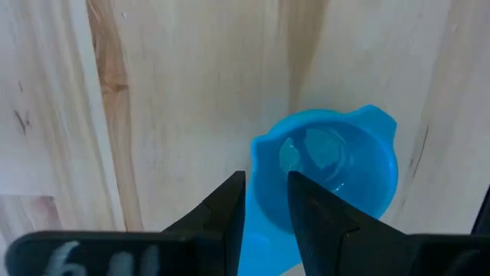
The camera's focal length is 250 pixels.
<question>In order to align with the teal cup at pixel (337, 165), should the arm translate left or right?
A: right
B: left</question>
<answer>A: right</answer>
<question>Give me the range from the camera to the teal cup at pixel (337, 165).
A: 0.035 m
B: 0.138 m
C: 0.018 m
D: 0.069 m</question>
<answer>B: 0.138 m</answer>
